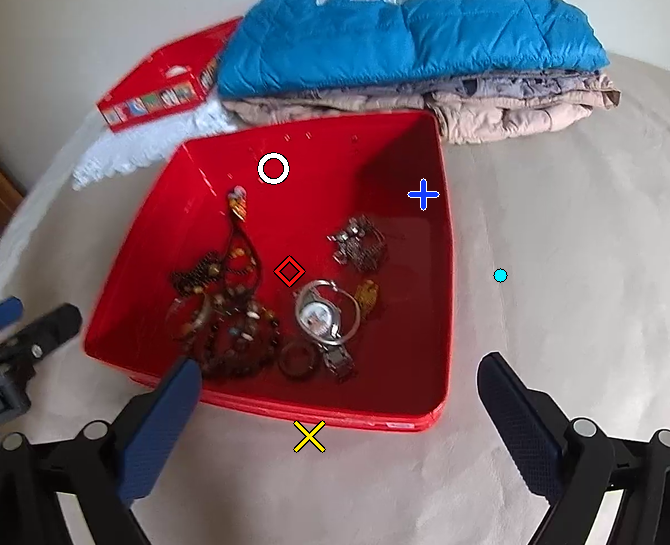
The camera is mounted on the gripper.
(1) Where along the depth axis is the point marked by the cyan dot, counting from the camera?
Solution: 23.8 cm.
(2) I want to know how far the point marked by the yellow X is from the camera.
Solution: 20.9 cm.
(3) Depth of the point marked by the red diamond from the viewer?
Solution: 28.2 cm.
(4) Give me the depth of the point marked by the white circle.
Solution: 33.3 cm.
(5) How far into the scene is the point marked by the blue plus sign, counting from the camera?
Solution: 29.0 cm.
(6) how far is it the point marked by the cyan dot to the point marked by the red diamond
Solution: 16.7 cm.
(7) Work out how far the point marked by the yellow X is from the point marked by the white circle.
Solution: 25.1 cm.
